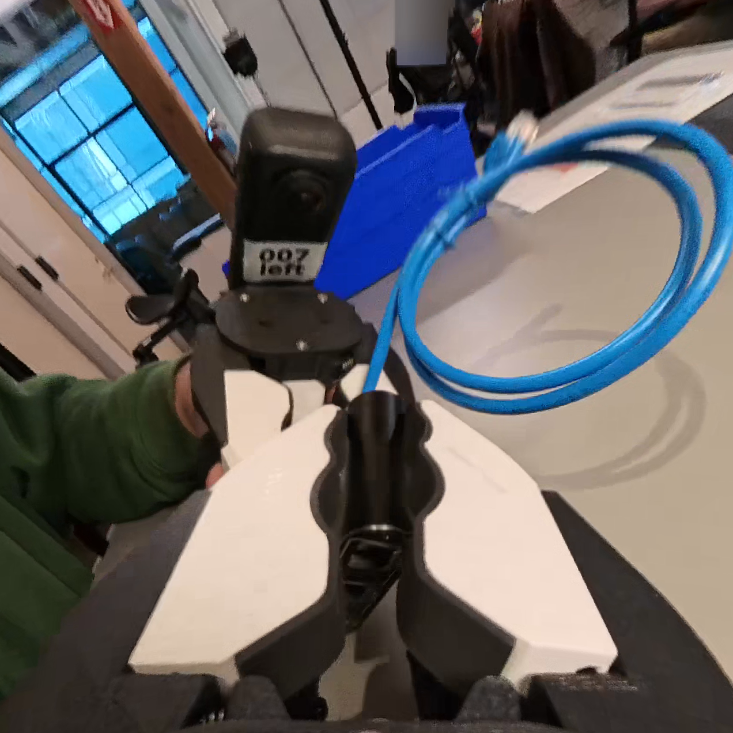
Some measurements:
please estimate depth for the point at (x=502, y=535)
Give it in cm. 7.9 cm
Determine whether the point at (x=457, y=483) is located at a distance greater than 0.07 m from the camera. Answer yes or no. Yes
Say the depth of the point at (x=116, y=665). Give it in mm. 59 mm
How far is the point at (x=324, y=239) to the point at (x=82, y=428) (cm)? 26.6 cm
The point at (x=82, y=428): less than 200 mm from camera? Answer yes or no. No
